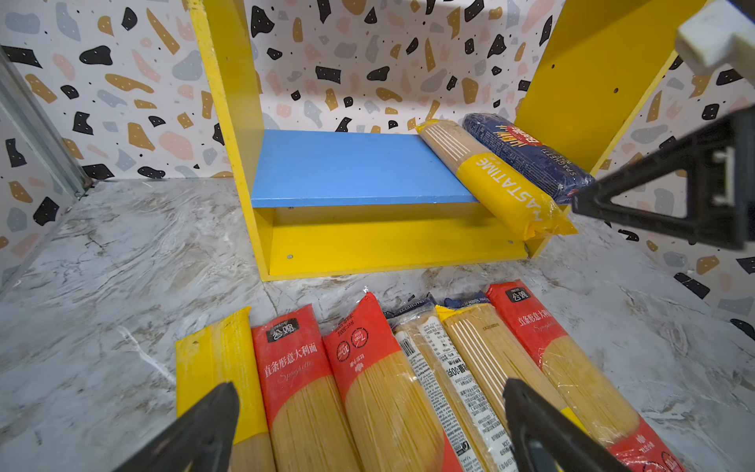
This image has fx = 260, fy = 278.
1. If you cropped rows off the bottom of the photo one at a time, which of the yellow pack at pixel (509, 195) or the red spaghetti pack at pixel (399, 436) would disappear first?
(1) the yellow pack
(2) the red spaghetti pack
2
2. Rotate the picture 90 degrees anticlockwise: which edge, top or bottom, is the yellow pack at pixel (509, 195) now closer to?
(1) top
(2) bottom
1
